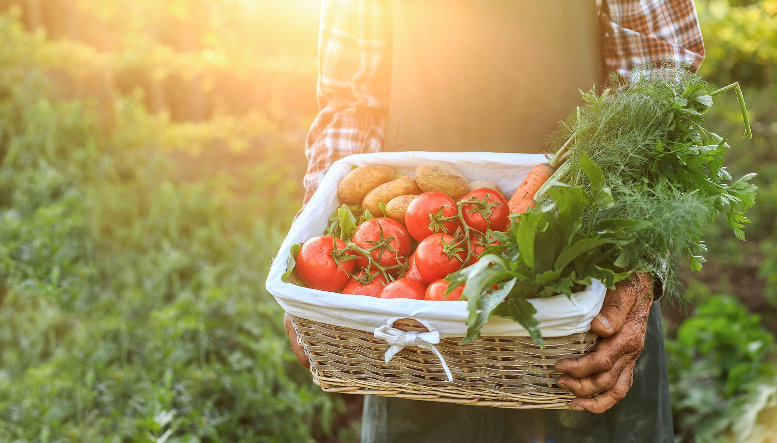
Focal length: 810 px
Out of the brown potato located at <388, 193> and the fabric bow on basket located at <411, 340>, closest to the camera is the fabric bow on basket.
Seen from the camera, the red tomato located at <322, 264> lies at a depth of 99 cm.
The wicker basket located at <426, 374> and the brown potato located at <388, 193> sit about 28 cm from each other.
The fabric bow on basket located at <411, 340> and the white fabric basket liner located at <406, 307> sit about 4 cm from each other.
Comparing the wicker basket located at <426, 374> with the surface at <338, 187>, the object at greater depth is the surface at <338, 187>.
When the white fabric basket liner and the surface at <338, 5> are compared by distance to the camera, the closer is the white fabric basket liner.
